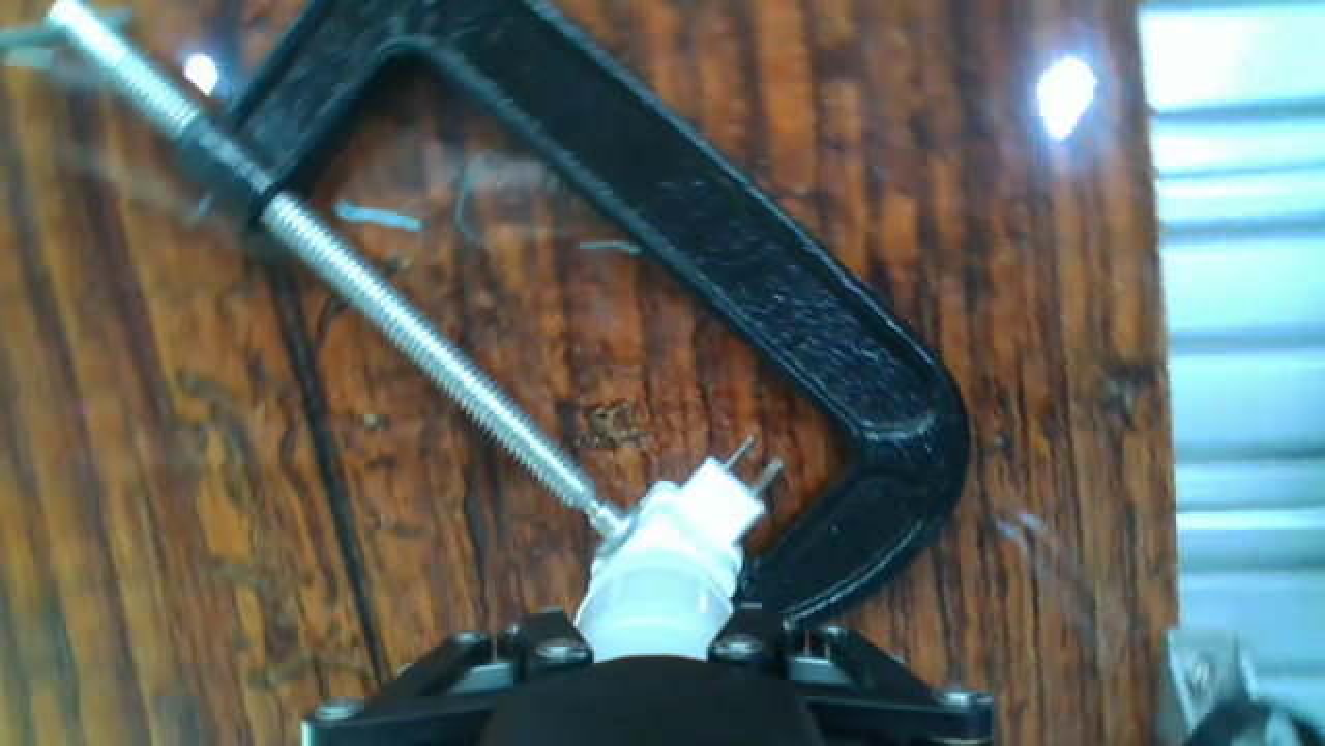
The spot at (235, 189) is 2.7 cm above the tabletop.
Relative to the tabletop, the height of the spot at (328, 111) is 2.0 cm.
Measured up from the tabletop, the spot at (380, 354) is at 0.0 cm.
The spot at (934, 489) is 1.6 cm above the tabletop.
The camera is 35.3 cm above the tabletop.
